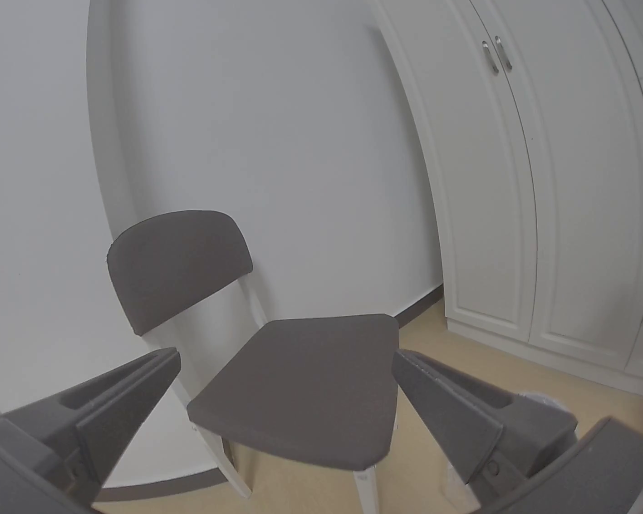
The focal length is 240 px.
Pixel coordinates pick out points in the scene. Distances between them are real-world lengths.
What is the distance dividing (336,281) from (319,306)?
0.123 metres

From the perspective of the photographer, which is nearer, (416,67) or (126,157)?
(126,157)

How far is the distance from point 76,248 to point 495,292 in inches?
50.07

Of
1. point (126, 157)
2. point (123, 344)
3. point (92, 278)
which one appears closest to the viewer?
point (92, 278)

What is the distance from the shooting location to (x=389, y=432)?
0.938 ft

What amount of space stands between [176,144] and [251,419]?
2.566 ft

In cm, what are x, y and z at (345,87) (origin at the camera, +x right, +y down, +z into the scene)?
(12.9, -74.9, 89.5)

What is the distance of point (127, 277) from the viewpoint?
1.040 feet

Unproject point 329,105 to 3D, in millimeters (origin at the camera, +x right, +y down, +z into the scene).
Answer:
(52, -633, 869)

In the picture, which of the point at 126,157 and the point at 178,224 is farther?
the point at 126,157

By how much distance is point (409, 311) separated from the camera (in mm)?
1223

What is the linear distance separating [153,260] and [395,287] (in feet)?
3.430

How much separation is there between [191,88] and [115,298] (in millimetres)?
717

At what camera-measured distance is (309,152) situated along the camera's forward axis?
851 mm

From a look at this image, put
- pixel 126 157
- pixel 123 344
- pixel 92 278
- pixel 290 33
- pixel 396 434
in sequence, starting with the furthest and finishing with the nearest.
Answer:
pixel 290 33 → pixel 396 434 → pixel 126 157 → pixel 123 344 → pixel 92 278

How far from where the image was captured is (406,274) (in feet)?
3.875

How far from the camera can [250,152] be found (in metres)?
0.741

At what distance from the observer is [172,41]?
0.527 metres

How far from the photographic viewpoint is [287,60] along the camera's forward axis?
754 mm

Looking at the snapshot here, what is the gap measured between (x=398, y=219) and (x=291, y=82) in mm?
774

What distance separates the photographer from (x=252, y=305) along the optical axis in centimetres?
67.1

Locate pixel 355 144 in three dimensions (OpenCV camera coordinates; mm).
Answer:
(158, -483, 950)

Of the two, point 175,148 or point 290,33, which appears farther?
point 290,33
